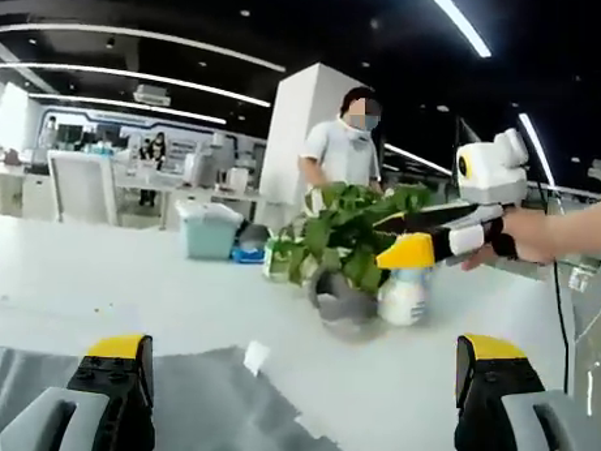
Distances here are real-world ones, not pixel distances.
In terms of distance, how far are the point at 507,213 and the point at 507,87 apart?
349.5 cm

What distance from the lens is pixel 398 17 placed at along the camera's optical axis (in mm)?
1934

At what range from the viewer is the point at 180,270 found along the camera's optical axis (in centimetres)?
63.0

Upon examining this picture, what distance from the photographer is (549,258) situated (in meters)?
0.20

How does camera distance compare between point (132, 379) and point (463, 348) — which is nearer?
point (132, 379)

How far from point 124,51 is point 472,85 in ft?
16.55

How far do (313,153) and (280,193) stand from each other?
2042 millimetres

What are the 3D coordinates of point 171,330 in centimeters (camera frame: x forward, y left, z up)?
(37.8, 20.3, -16.5)

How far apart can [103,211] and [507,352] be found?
4.067 feet

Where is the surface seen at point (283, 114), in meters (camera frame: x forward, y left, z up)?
(3.680, 0.253, 1.566)

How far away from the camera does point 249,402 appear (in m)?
0.27

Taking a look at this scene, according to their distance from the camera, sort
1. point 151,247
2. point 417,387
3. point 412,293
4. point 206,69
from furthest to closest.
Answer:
1. point 206,69
2. point 151,247
3. point 412,293
4. point 417,387

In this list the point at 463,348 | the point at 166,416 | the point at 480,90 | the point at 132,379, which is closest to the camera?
the point at 132,379

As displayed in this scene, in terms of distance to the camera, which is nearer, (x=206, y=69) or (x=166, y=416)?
(x=166, y=416)

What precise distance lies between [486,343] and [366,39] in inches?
125.48

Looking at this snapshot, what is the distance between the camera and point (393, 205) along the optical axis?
21.92 inches

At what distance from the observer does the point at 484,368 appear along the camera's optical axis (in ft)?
0.24

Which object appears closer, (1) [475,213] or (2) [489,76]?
(1) [475,213]

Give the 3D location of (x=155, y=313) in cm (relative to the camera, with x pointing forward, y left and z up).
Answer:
(41.3, 25.0, -15.3)

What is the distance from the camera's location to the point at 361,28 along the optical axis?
7.396 ft

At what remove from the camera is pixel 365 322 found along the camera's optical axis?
1.719ft

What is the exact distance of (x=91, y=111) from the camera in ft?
14.72

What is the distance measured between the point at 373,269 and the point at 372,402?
0.27 metres
